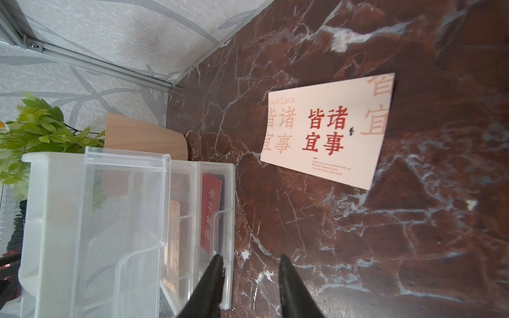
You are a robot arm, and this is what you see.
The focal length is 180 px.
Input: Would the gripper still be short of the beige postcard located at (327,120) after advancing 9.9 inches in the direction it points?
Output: no
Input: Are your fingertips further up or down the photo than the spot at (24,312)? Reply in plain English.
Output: The fingertips are further up in the photo.
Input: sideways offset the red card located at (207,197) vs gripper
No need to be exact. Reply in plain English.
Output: From here, 3 inches left.
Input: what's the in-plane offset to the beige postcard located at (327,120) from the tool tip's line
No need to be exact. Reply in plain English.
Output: Move 3 inches right and 1 inch up to align with the beige postcard located at (327,120).
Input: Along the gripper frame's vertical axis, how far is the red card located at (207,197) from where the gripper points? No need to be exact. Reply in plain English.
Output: The gripper's vertical error to the red card located at (207,197), expressed in its own frame, is 4 inches down.
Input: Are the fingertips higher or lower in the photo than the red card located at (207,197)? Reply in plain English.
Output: The fingertips are lower in the photo.
